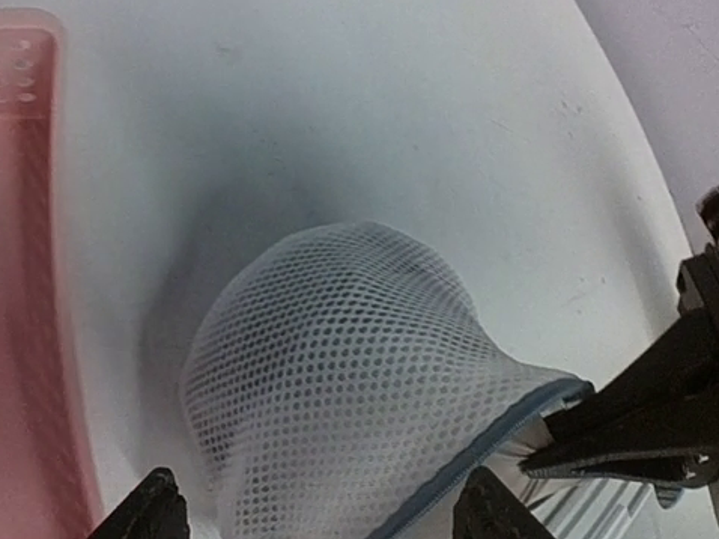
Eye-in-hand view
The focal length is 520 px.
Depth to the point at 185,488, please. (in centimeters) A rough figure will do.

around 25 centimetres

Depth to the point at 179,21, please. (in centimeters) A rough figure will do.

around 29 centimetres

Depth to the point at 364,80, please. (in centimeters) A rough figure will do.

around 36 centimetres

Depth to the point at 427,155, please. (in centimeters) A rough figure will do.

around 37 centimetres

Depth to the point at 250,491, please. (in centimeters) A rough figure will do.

around 17 centimetres

